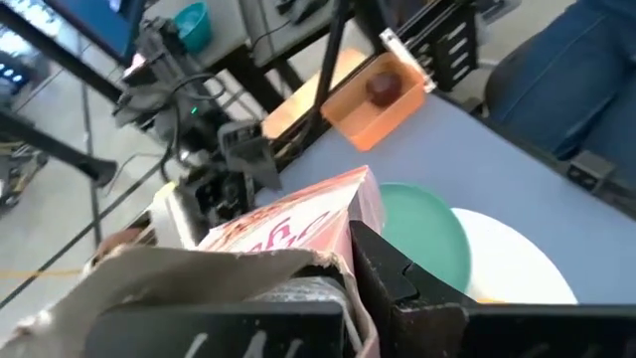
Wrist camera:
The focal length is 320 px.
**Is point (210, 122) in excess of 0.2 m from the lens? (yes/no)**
Yes.

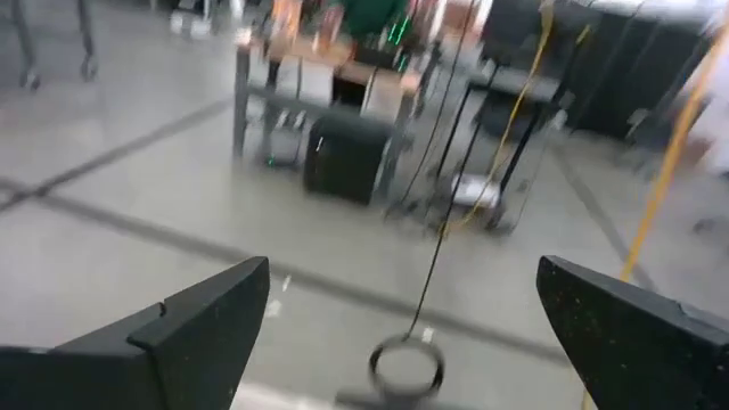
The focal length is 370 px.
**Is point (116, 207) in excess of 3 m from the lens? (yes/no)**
No.

